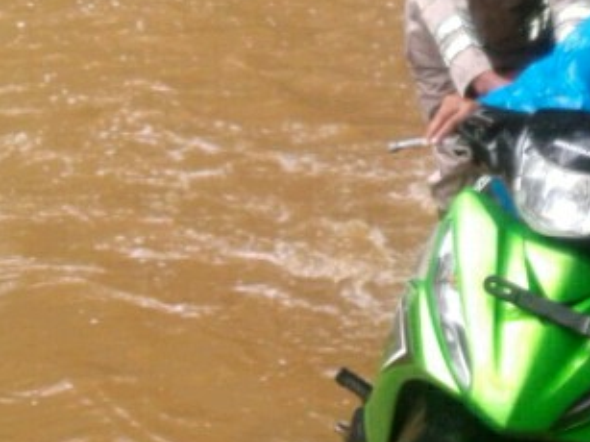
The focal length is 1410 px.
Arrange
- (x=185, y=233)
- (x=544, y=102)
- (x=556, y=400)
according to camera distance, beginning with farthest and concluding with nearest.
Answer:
(x=185, y=233), (x=544, y=102), (x=556, y=400)

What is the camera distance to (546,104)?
2.67 metres

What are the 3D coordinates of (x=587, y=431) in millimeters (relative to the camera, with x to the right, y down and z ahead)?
(457, 330, 2192)

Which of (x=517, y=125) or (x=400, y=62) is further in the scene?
(x=400, y=62)

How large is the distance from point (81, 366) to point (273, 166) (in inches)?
54.8

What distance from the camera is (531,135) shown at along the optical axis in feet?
7.48

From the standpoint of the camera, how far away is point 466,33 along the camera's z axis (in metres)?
3.18

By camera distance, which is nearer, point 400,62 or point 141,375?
point 141,375

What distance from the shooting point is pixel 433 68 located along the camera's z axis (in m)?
3.71

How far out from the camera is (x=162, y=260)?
447cm

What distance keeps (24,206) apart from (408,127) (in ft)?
4.83

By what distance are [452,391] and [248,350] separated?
71.7 inches

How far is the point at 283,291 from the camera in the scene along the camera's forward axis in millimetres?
4274

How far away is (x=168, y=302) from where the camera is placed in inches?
166

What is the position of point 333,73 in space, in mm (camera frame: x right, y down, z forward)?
(160, -613, 5862)

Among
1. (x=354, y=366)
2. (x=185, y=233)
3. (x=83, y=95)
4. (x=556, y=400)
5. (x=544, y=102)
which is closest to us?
(x=556, y=400)

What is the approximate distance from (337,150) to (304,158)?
5.6 inches

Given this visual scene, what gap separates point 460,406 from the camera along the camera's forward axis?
7.56 ft

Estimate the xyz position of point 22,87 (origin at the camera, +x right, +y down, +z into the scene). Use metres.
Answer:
(-1.10, -0.54, 5.77)

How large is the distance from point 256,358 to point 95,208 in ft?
3.74

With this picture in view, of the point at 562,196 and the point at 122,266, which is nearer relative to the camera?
the point at 562,196

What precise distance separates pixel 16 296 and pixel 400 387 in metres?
2.12

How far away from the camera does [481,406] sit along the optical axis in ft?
6.92
